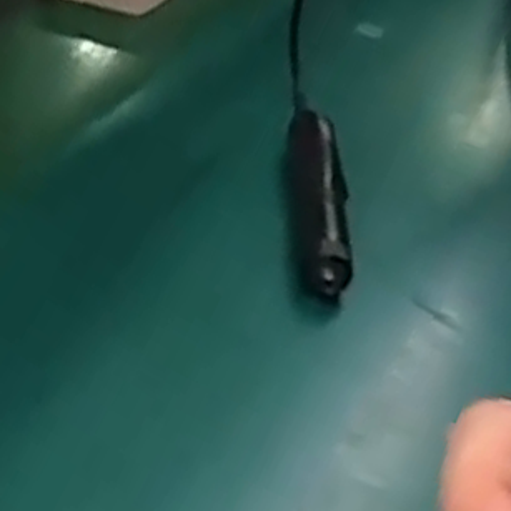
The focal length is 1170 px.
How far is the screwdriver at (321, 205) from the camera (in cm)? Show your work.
Edges: (303, 106), (329, 303)
Real size across the line of sight ≈ 14.3 cm
Size in the image = √((329 - 303)² + (303 - 106)²) = 199 px
Distance = focal length · real size / size in the image = 1170 · 14.3 / 199 = 84.1 cm
